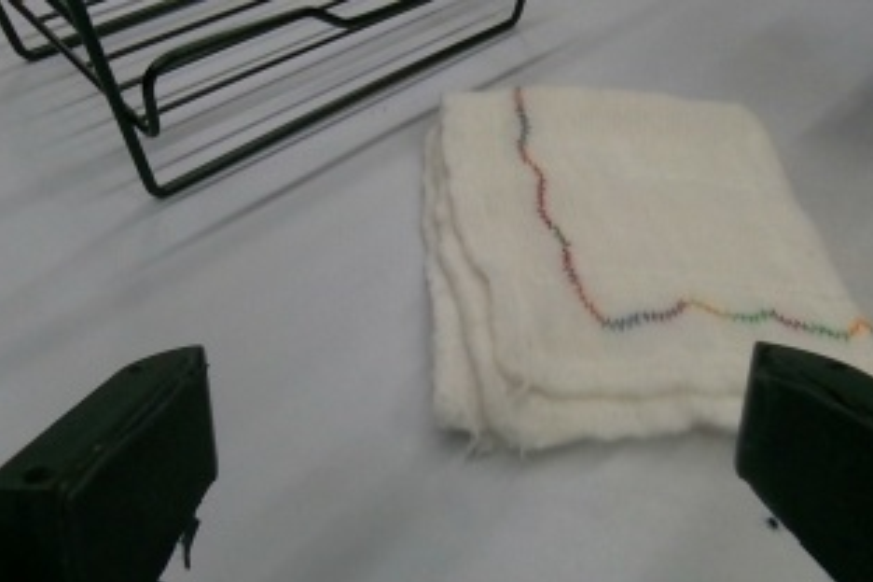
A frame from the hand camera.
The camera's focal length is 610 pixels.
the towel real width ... 0.14m.
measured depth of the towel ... 0.20m.
